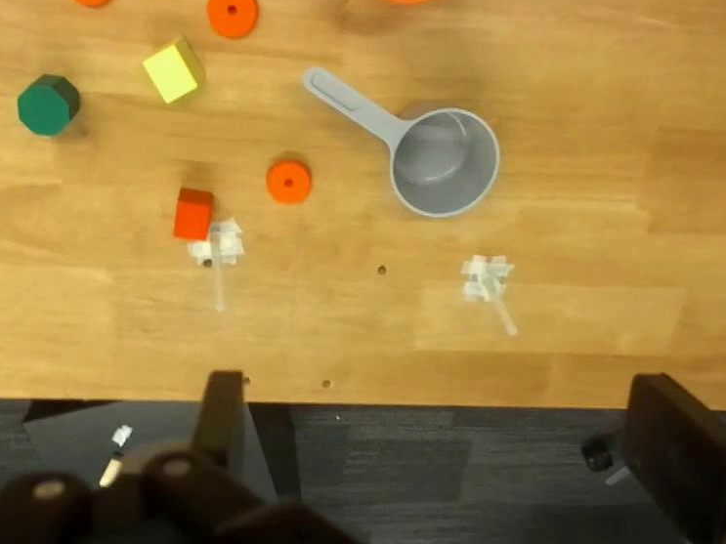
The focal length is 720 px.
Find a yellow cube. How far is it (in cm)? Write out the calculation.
Location: (172, 72)
Opposite edges: (154, 84), (197, 58)
Size in the image = sqrt((197 - 154)**2 + (84 - 58)**2) = 50 px
True size ~ 3.8 cm
Distance from the camera = focal length * true size / size in the image = 720 * 3.8 / 50 = 54.7 cm
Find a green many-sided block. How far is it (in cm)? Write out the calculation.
Location: (48, 104)
Opposite edges: (26, 127), (71, 83)
Size in the image = sqrt((71 - 26)**2 + (127 - 83)**2) = 63 px
True size ~ 4.8 cm
Distance from the camera = focal length * true size / size in the image = 720 * 4.8 / 63 = 54.9 cm
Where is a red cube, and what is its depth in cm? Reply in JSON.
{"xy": [192, 214], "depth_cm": 58.2}
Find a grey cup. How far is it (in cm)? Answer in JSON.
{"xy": [446, 164], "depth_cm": 60.8}
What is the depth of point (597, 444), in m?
1.73
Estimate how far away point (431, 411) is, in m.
1.67
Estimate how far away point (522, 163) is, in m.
0.62
